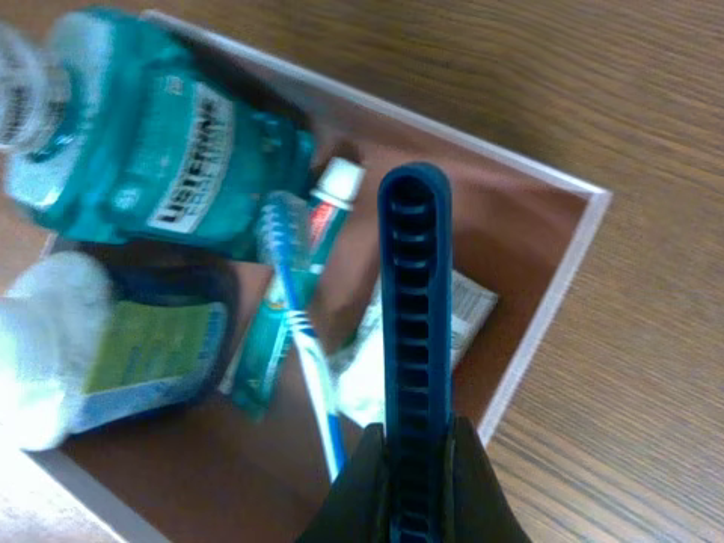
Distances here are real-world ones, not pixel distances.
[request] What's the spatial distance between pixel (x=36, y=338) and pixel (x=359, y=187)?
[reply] 6.2 inches
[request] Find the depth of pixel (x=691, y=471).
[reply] 8.0 inches
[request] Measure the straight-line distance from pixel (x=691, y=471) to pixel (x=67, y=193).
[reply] 10.5 inches
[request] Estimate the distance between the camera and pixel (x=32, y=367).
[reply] 7.3 inches
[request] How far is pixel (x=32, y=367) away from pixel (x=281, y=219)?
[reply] 4.4 inches
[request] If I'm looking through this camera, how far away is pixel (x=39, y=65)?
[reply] 5.5 inches
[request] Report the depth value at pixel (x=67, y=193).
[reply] 6.3 inches
